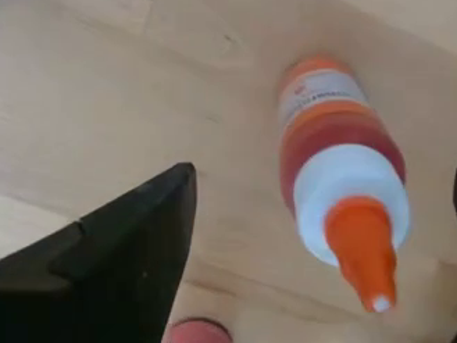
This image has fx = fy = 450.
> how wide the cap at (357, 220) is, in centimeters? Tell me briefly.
In reality, the cap at (357, 220) is 1.1 cm wide.
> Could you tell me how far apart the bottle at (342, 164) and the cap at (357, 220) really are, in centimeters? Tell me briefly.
From the bottle at (342, 164) to the cap at (357, 220) it is 1.5 cm.
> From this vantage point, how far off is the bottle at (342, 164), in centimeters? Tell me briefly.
Relative to the camera, the bottle at (342, 164) sits at a depth of 10.6 cm.
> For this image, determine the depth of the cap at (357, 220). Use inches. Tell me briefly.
From where the picture was taken, the cap at (357, 220) is about 3.8 in away.
